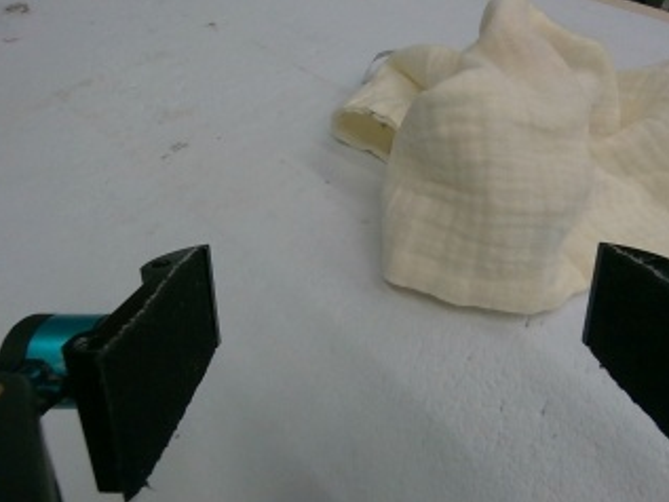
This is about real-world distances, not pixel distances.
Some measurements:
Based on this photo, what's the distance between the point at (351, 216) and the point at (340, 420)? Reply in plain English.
Estimated: 0.092 m.
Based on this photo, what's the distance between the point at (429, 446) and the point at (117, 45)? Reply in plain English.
Estimated: 0.322 m.
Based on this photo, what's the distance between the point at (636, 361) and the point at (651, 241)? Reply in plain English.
Estimated: 0.135 m.
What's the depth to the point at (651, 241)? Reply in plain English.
I'd estimate 0.190 m.
